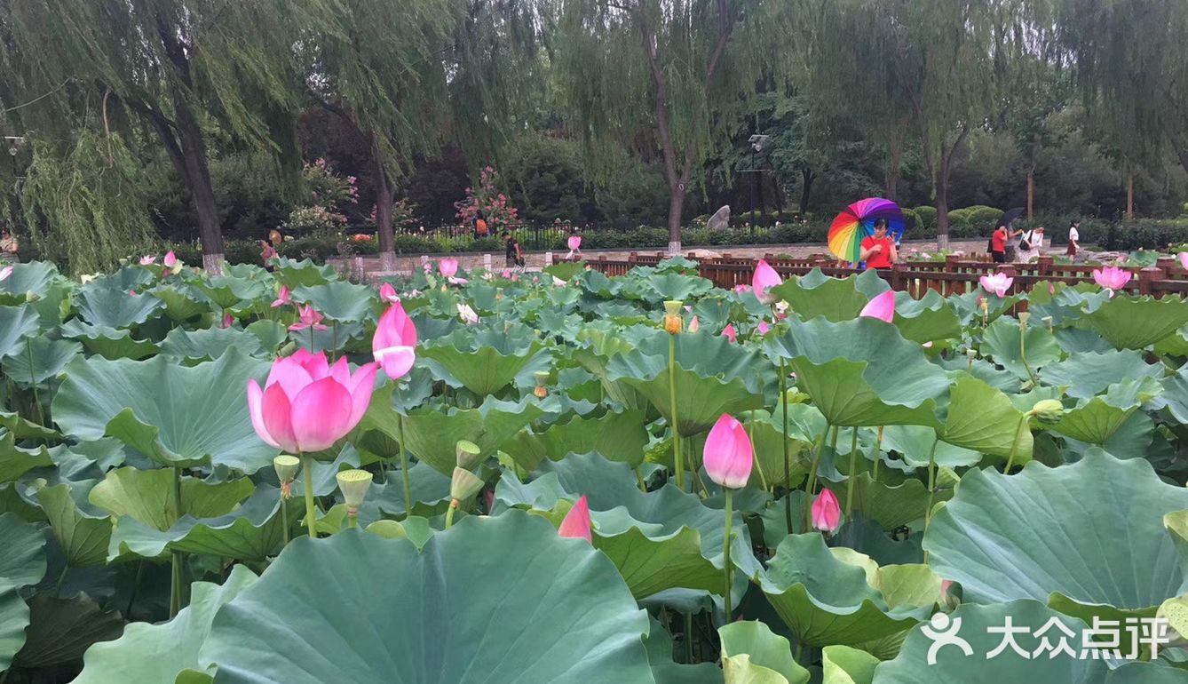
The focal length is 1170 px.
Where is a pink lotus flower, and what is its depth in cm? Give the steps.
Pixel: (309, 401)
Edges: (252, 419), (375, 382)
Size in pixels = √((375 - 252)² + (419 - 382)²) = 128 px
Real size ≈ 19.7 cm
Depth = focal length · real size / size in pixels = 1170 · 19.7 / 128 = 180.1 cm
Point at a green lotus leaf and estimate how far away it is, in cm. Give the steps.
Pixel: (168, 409)
Edges: (56, 395), (277, 449)
Size in pixels = √((277 - 56)² + (449 - 395)²) = 228 px
Real size ≈ 48.8 cm
Depth = focal length · real size / size in pixels = 1170 · 48.8 / 228 = 250.4 cm
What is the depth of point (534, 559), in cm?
154.6
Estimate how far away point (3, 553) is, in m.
2.061
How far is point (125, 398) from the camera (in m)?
2.508
